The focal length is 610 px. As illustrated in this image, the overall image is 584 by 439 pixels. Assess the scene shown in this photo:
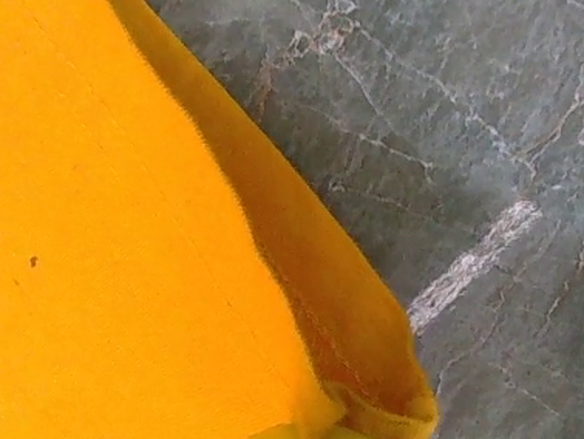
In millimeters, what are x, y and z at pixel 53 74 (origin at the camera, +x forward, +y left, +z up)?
(122, 47, 29)

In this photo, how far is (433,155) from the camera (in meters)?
0.120

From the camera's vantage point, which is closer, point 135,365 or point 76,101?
point 76,101

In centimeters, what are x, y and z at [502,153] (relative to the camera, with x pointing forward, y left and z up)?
(11.8, -4.2, 1.3)

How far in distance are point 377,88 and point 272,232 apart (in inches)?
1.40

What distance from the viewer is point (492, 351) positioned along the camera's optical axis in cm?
13.3

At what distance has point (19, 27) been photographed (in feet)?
0.394

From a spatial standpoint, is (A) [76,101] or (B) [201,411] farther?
(B) [201,411]

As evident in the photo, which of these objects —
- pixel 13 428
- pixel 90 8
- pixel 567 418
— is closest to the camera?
pixel 90 8

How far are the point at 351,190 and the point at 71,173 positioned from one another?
0.193 ft

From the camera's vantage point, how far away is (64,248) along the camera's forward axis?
13.6cm

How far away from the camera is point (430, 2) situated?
0.361 ft

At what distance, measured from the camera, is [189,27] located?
0.117 meters

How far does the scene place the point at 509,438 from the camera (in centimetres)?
14.1

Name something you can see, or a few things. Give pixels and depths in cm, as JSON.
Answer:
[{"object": "orange t-shirt", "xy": [14, 204], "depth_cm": 13.4}]

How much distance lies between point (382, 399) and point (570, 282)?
0.154ft

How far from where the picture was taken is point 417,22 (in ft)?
0.366

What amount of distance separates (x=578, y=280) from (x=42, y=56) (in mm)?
119
